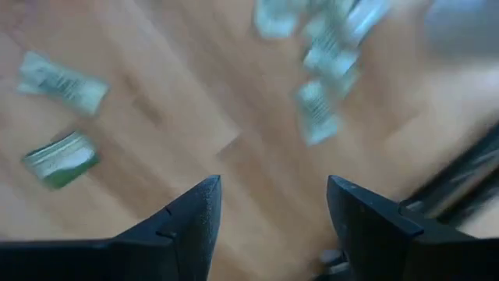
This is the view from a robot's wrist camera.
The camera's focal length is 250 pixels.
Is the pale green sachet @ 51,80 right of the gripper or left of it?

left

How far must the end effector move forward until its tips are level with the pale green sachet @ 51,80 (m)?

0.114 metres

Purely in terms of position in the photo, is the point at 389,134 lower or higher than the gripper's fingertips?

higher

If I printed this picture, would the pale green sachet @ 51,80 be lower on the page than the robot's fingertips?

no

